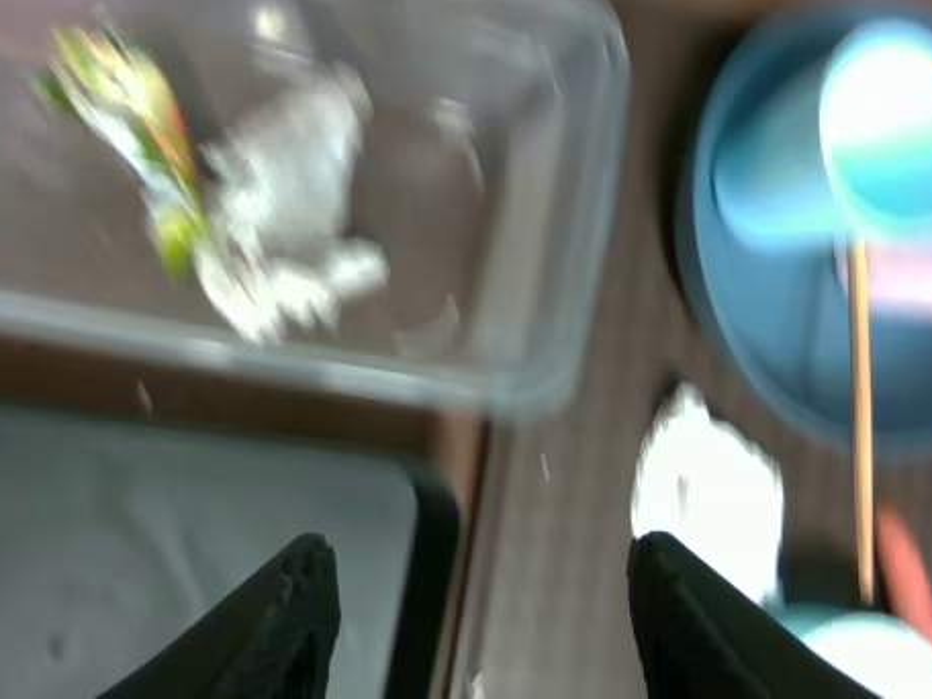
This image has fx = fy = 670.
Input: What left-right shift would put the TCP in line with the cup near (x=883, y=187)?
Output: Right by 6.7 in.
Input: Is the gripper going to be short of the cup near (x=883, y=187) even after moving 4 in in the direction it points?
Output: Yes.
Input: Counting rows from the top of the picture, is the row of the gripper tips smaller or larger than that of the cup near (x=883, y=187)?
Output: Larger.
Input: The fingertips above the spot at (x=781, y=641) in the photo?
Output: Yes.
